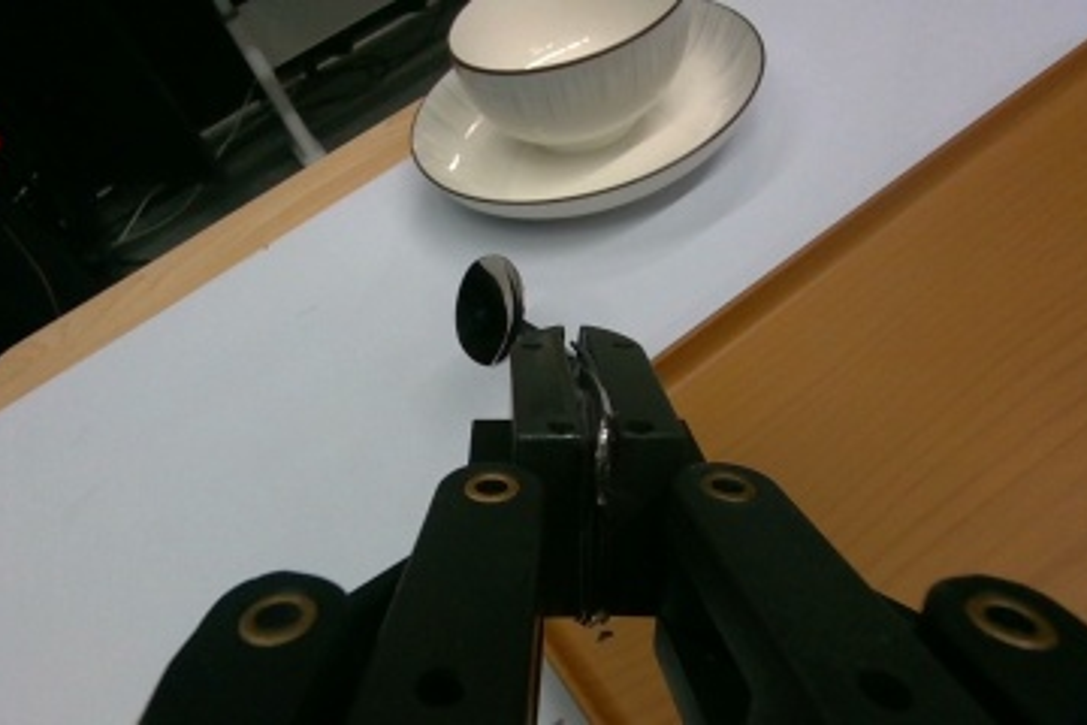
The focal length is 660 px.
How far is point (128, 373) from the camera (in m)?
0.348
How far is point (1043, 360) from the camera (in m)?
0.211
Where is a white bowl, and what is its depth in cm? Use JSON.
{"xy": [566, 64], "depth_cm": 26.9}
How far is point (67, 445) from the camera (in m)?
0.325
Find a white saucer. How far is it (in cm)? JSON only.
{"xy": [508, 176], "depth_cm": 34.5}
